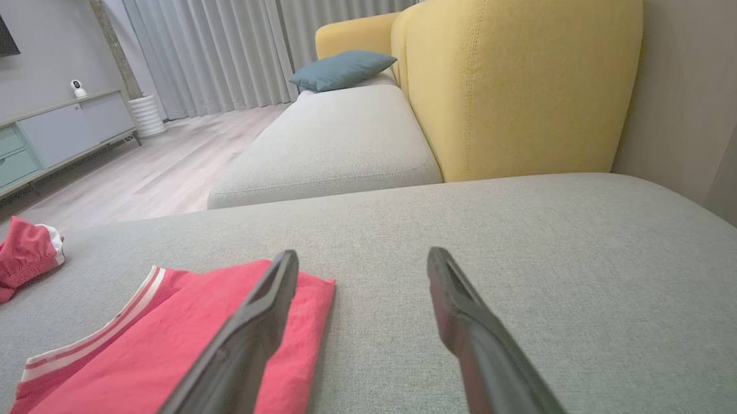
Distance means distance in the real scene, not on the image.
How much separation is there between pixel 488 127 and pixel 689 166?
30.6 centimetres

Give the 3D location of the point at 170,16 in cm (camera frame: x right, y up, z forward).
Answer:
(-211.7, 204.2, 346.2)

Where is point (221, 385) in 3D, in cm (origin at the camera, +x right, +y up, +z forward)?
(-3.0, -3.6, 6.1)

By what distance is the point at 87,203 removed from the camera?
5.911 ft

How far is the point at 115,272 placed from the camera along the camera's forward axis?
41.1 cm

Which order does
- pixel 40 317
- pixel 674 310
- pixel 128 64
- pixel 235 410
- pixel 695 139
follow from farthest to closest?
pixel 128 64 → pixel 695 139 → pixel 40 317 → pixel 674 310 → pixel 235 410

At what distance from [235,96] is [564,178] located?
4.005 meters

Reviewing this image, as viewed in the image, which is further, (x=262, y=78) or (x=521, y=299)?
(x=262, y=78)

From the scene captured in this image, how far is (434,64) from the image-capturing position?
0.790 m

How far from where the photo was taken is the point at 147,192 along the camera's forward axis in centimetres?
181.0

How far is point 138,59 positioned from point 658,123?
4528mm

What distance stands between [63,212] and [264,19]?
2.735 m

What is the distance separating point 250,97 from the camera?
382.9 cm

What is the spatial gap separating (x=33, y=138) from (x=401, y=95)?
7.781ft

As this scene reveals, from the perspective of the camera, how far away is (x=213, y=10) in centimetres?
344.5

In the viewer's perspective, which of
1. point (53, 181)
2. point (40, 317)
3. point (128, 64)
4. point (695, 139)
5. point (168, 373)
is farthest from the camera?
point (128, 64)

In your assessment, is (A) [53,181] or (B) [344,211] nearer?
(B) [344,211]

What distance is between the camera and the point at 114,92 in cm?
271.3

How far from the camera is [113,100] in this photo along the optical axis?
2701mm

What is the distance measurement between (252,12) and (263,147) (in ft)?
10.758

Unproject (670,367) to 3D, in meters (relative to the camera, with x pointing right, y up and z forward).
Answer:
(0.222, -0.117, 0.224)

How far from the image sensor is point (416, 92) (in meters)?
1.197

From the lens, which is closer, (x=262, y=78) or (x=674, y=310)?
(x=674, y=310)
